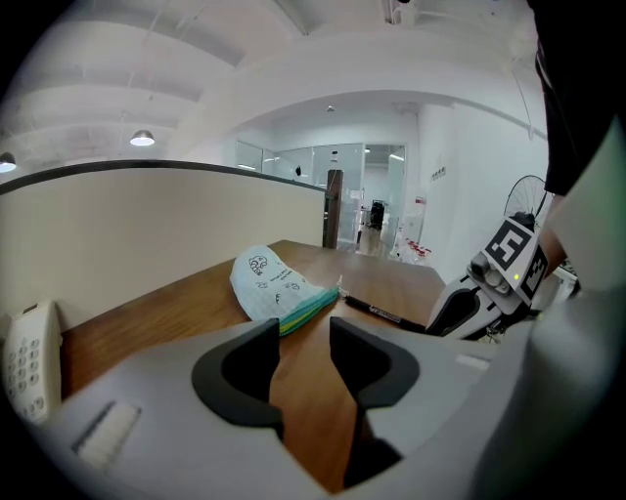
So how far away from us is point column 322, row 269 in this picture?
approximately 0.39 m
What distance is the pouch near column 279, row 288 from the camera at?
approximately 0.23 m
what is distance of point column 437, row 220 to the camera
approximately 1.50 m
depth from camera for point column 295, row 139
approximately 3.39 m
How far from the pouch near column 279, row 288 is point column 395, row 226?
approximately 3.73 m
